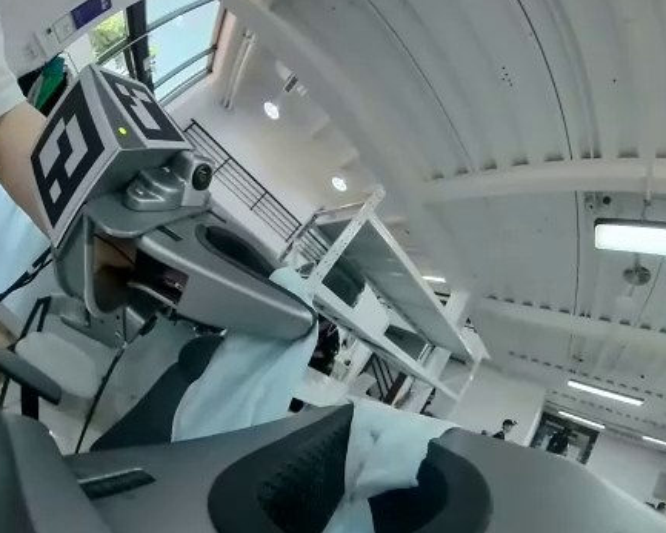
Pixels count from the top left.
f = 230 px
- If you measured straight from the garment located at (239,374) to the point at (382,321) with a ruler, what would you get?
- approx. 4.45 metres
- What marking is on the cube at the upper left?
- Black-and-white square marker patterns
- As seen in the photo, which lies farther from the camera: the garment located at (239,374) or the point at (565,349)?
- the point at (565,349)
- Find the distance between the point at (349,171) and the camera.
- approx. 6.95 metres
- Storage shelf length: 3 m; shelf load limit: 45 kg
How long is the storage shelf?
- 3 m
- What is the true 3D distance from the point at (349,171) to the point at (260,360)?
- approx. 7.46 metres
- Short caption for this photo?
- Grippers holding pale blue fabric indoors
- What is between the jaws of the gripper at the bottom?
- Pale blue fabric
